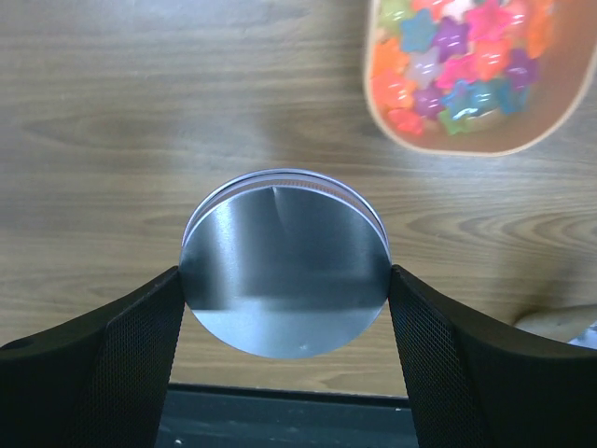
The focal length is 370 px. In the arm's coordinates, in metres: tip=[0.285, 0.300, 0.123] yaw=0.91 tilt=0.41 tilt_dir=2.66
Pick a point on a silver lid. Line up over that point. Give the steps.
Silver lid: pixel (286, 265)
Where the gripper would land: (286, 274)
Error right in the picture ≈ 0.001 m
Error up in the picture ≈ 0.011 m
Picture right, in the arm's axes = (cos(yaw), sin(yaw)) = (cos(0.91), sin(0.91)) = (0.614, 0.790)
Picture up, in the arm's axes = (-sin(yaw), cos(yaw)) = (-0.790, 0.614)
Move = error right × picture right + error up × picture up = 0.001 × (0.614, 0.790) + 0.011 × (-0.790, 0.614) = (-0.008, 0.008) m
Goal = tip + move = (0.285, 0.300) + (-0.008, 0.008) = (0.277, 0.308) m
Distance to move = √((-0.008)² + 0.008²) = 0.011 m
Lined up before moving (within 0.02 m)? 0.011 < 0.02, so yes
